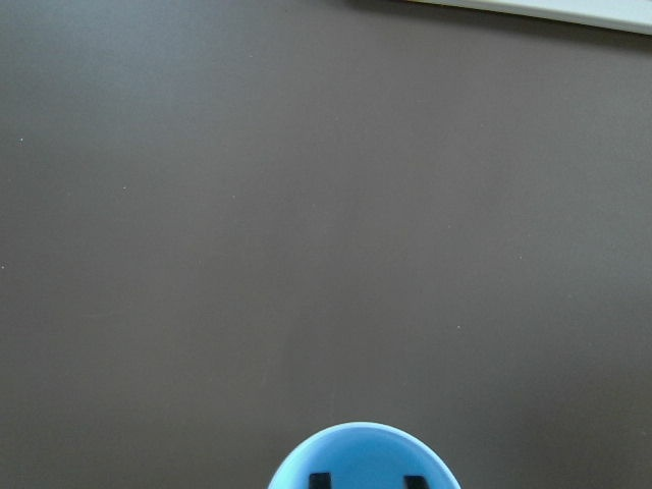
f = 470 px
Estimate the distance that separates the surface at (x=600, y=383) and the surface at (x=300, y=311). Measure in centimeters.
16.7
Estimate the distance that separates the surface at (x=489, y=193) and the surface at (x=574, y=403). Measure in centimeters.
12.8
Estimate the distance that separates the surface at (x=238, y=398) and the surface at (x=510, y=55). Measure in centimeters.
28.9
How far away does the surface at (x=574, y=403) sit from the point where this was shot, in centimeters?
24.3
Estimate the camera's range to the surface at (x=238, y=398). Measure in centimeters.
27.1
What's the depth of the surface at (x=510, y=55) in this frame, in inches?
12.9
